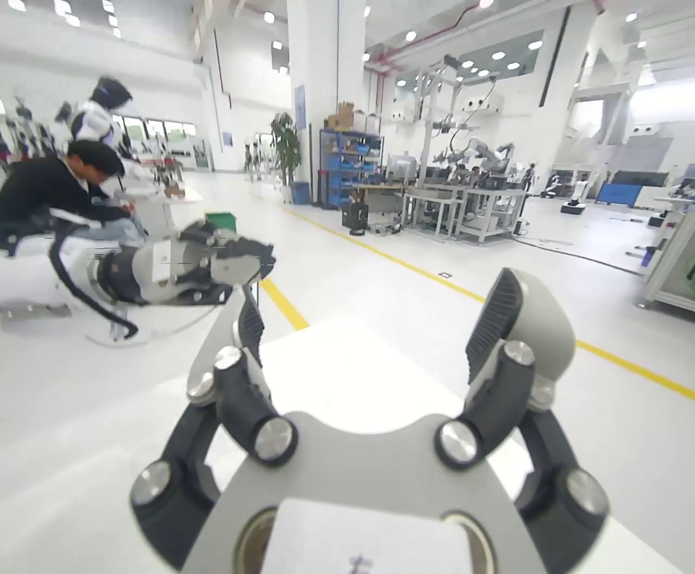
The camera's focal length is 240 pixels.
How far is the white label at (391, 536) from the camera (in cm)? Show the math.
Physical span ≈ 3.4 cm
Endpoints: (271, 536), (466, 536)
Span in pixels = 466 - 271 = 195 px
Depth = focal length · physical span / span in pixels = 240 · 3.4 / 195 = 4.2 cm
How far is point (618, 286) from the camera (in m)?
2.698
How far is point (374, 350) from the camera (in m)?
0.565
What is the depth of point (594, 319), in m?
2.023
